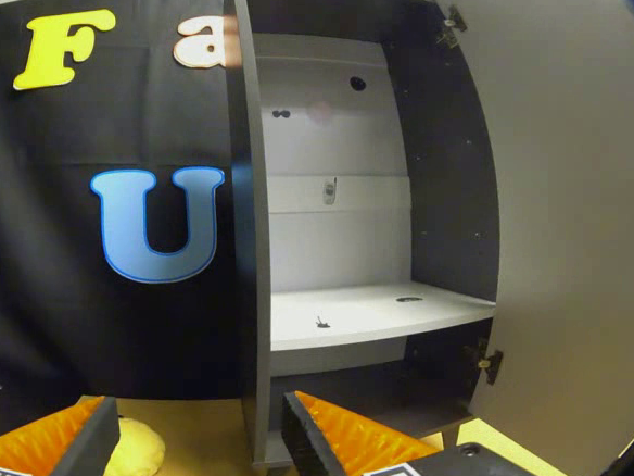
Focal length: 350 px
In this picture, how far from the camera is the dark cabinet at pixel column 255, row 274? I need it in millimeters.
About 350 millimetres from the camera.
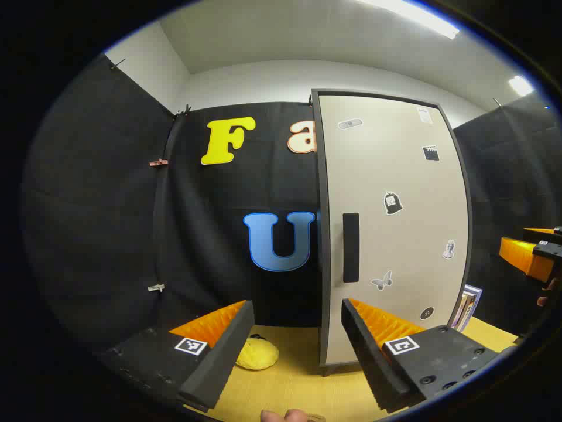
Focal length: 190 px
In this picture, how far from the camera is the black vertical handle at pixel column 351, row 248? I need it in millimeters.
About 306 millimetres from the camera.
